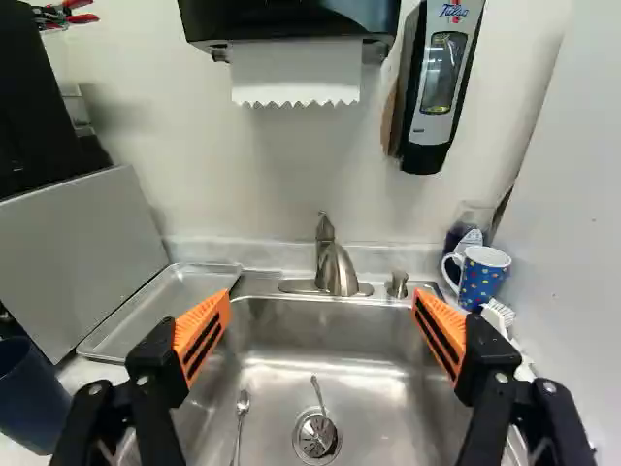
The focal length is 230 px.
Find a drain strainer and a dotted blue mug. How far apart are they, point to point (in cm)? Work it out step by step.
Drain strainer: at (317, 439), depth ≈ 52.4 cm
Dotted blue mug: at (483, 264), depth ≈ 49.9 cm
Difference across the image ≈ 53.9 cm
Depth difference = 52.4 − 49.9 = 2.5 cm
Distance = √(difference across the image² + depth difference²) = √(53.9² + 2.5²) = 54.0 cm
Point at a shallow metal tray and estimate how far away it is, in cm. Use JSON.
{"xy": [181, 285], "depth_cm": 66.1}
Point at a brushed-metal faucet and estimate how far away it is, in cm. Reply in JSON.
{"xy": [335, 276], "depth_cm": 39.4}
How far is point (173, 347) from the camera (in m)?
0.116
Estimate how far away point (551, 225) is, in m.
0.420
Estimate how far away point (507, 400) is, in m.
0.095
